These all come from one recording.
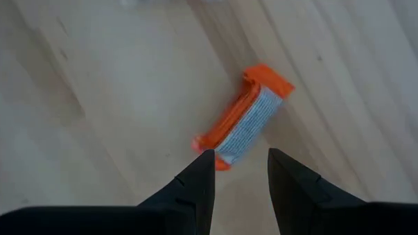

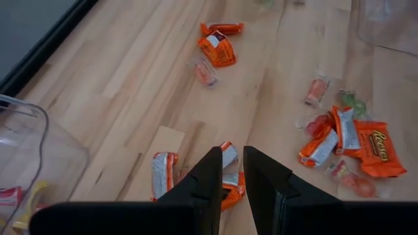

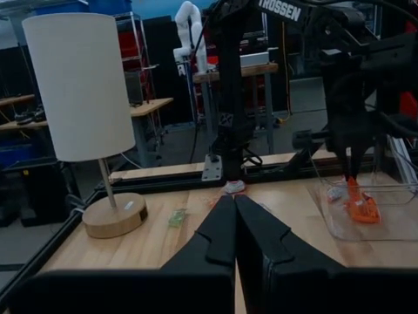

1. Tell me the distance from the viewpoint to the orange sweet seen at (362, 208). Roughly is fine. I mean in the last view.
~0.49 m
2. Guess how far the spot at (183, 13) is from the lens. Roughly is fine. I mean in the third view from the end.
~0.17 m
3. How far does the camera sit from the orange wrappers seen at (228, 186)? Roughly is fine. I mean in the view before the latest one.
~0.27 m
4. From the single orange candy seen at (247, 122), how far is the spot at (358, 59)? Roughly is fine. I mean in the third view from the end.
~0.11 m
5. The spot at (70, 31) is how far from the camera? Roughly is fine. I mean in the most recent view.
~0.45 m
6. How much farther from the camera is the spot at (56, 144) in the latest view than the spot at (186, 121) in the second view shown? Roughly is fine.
0.18 m
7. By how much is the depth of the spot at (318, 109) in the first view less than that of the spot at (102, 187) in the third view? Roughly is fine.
0.57 m
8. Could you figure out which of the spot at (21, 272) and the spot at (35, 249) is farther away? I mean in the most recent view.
the spot at (35, 249)
